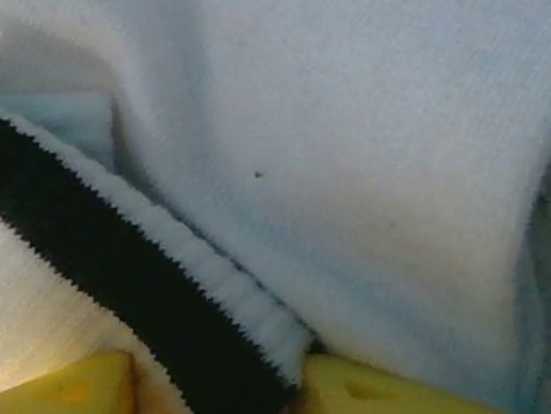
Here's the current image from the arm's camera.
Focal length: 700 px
Tell me the distance from the viewpoint to the spot at (176, 238). Report lengths in metres. Just the number.
0.090
Depth of the spot at (57, 361) from the viewer, in metres? Just the number.
0.089
Estimate the distance between the camera and the spot at (107, 66). Report lengths in metres. Just the number.
0.101
Could you work out the distance between the spot at (47, 377) and the spot at (107, 66), in metres? Just the number.
0.045
